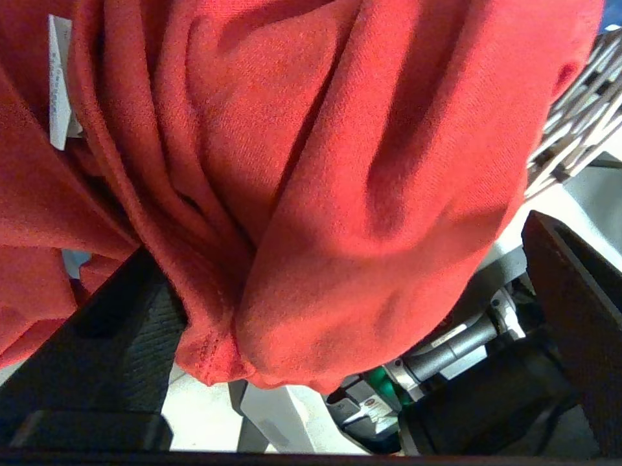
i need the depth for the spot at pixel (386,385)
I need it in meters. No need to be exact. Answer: 0.54 m, roughly.
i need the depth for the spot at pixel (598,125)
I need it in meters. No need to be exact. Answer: 0.21 m, roughly.
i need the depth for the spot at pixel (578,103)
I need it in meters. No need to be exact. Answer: 0.22 m, roughly.
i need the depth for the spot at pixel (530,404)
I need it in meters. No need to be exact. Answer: 0.33 m, roughly.
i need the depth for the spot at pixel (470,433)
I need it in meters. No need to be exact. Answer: 0.35 m, roughly.
